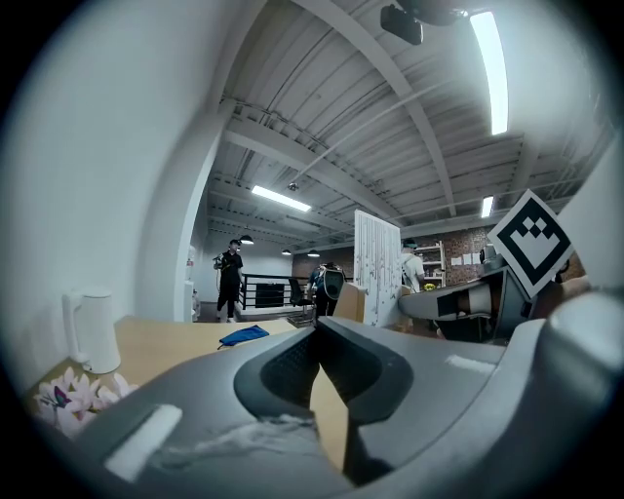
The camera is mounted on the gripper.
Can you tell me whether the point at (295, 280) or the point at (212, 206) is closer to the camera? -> the point at (295, 280)
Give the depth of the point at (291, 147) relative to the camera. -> 1.82 meters
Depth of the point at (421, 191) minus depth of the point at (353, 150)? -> 0.74 meters
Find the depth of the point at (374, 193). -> 3.09 meters
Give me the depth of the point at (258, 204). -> 3.45 meters
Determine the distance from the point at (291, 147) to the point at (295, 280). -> 2.59 meters
